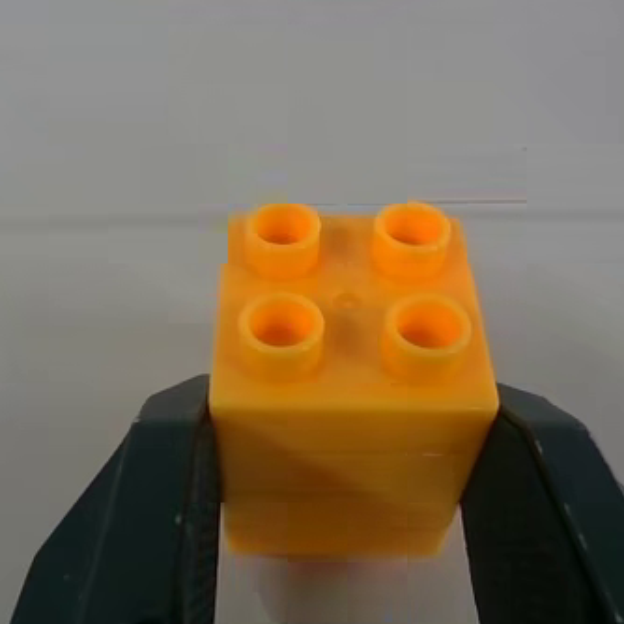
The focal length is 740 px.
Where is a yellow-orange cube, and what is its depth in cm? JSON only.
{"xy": [352, 372], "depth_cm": 8.3}
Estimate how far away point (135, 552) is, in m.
0.062
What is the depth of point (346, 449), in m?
0.085
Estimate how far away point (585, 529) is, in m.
0.064
